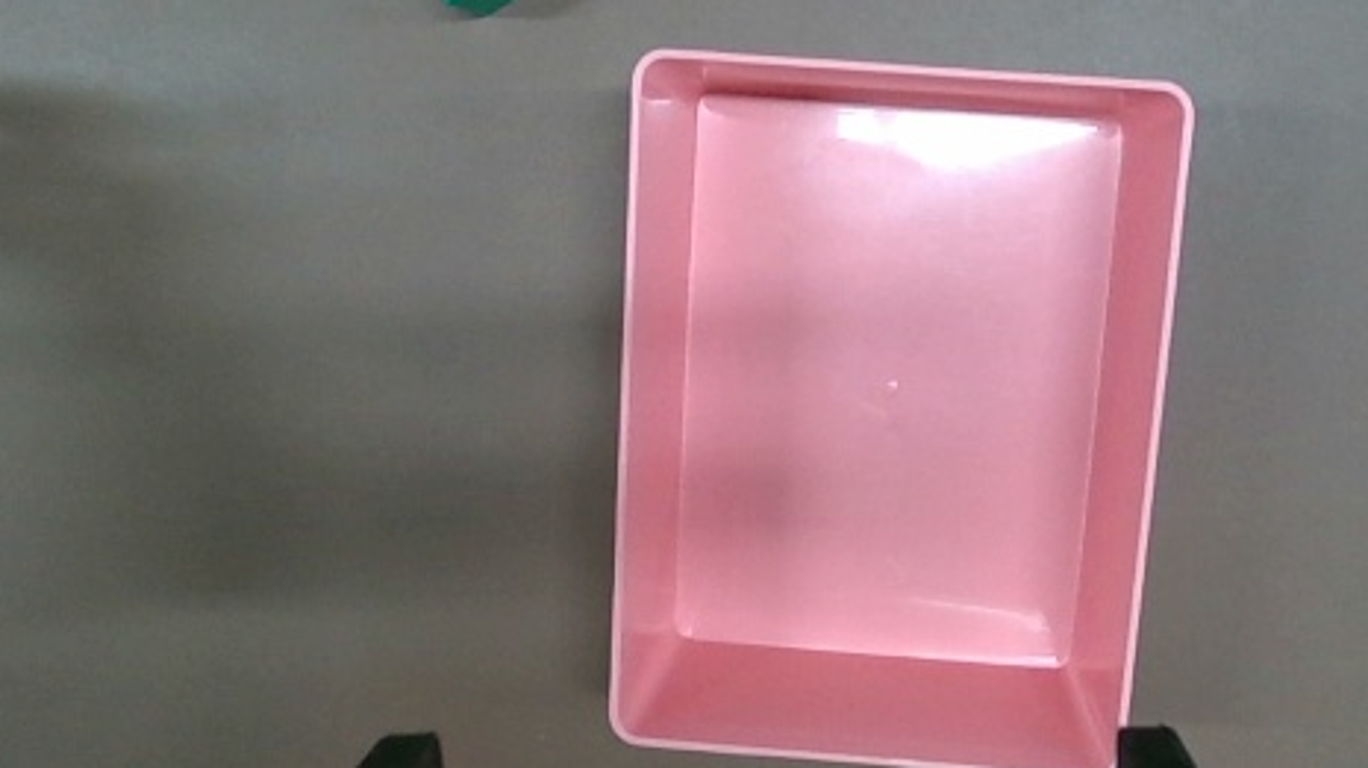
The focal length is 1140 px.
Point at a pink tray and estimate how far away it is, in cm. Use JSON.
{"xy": [904, 269], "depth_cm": 60.3}
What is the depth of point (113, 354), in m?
0.629
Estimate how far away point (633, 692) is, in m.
0.555
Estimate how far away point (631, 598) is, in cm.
55.4
